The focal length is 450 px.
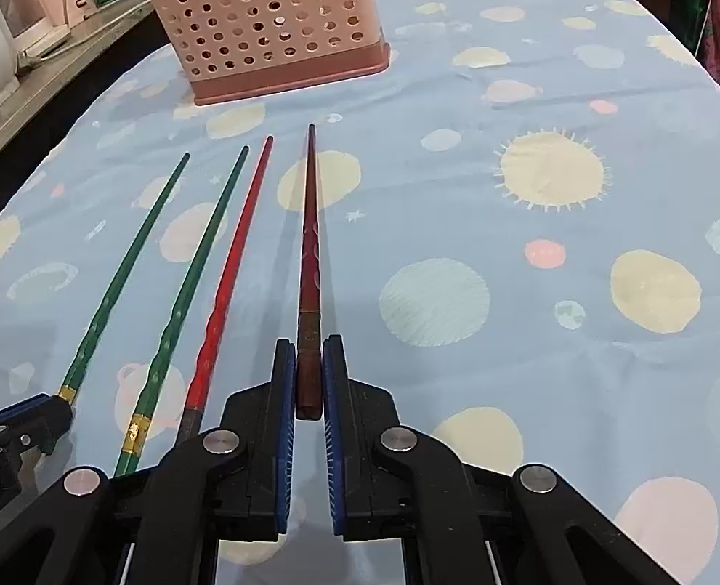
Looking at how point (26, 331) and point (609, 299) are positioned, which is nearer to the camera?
point (609, 299)

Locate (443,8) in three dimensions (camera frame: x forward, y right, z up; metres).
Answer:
(0.404, 0.097, 0.296)

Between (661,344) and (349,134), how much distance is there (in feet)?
0.740

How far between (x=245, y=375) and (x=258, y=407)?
0.112 metres

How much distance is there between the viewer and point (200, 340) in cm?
21.1

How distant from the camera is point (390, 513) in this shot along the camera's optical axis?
0.065 metres

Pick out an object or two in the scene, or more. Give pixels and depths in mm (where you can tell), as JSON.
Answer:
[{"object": "basket", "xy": [265, 24], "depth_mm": 306}, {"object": "dark maroon chopstick", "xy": [310, 235]}]

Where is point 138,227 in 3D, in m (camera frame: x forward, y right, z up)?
(0.278, -0.150, 0.042)

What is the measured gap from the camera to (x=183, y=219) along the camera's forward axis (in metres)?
0.271

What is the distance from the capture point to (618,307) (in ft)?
0.569

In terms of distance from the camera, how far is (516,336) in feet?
0.587

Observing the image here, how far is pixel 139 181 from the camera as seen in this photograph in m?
0.312

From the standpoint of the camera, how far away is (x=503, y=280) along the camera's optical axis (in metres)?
0.197

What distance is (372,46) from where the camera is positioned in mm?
326

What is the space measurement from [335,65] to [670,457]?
0.350 meters

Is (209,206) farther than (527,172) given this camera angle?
Yes

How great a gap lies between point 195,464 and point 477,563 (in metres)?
0.046

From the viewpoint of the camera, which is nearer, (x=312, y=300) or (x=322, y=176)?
(x=312, y=300)
